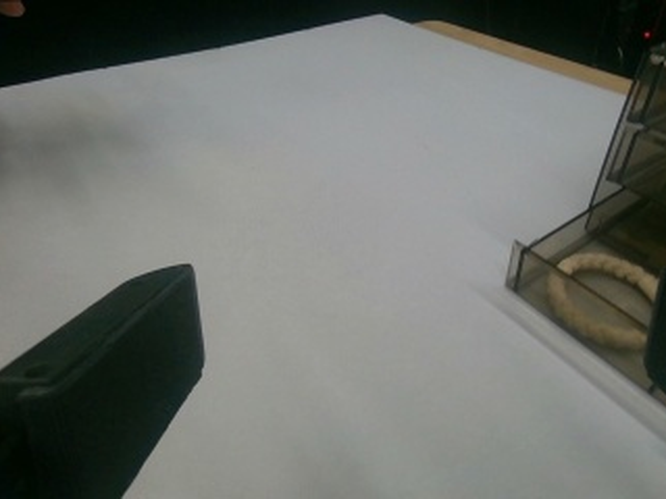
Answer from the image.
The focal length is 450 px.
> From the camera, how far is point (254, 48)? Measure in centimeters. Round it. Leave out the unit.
57
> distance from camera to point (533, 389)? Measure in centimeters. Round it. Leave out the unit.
18
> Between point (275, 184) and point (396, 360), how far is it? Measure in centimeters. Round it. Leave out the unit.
17
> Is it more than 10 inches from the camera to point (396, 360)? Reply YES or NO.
NO
